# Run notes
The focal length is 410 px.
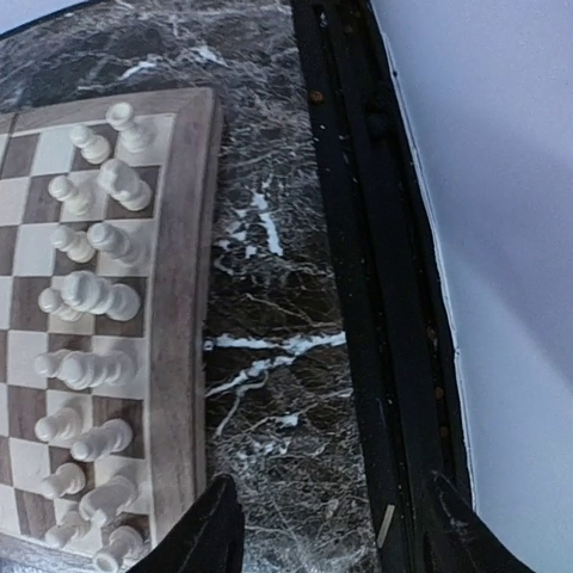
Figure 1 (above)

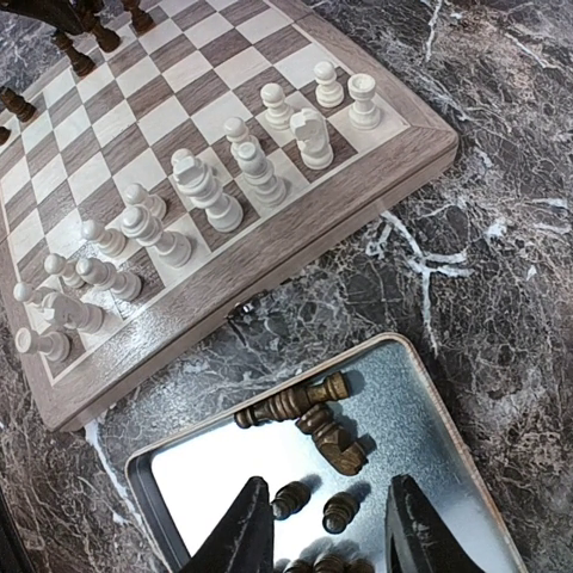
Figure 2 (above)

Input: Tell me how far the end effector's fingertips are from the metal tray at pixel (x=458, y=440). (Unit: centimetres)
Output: around 10.3 centimeters
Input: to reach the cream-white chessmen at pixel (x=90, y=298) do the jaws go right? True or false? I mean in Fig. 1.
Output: false
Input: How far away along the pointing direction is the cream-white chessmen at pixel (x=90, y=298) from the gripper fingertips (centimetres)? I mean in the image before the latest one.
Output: around 6.8 centimeters
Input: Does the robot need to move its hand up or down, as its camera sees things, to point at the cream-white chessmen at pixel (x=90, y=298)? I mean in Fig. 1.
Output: up
